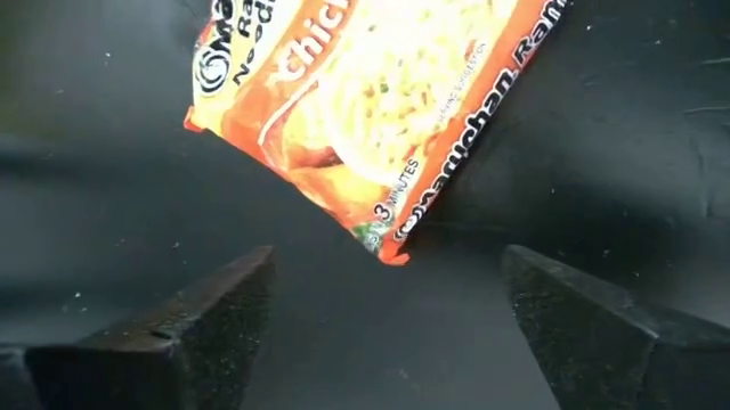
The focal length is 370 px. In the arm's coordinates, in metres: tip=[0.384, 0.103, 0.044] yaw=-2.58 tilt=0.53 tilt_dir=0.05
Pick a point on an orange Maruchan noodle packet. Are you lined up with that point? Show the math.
Orange Maruchan noodle packet: pixel (350, 89)
Where the gripper would land: (435, 241)
Offset right in the picture ~ -0.019 m
Offset up in the picture ~ 0.054 m
Picture right, in the arm's axes = (cos(yaw), sin(yaw)) = (cos(-2.58), sin(-2.58)) = (-0.846, -0.533)
Picture up, in the arm's axes = (-sin(yaw), cos(yaw)) = (0.533, -0.846)
Move = offset right * picture right + offset up * picture up = -0.019 * (-0.846, -0.533) + 0.054 * (0.533, -0.846) = (0.045, -0.036) m
Target = tip + move = (0.384, 0.103) + (0.045, -0.036) = (0.429, 0.067) m
Length of the move = sqrt(0.045**2 + (-0.036)**2) = 0.058 m
Lined up (within 0.02 m)? 0.058 >= 0.02, so no
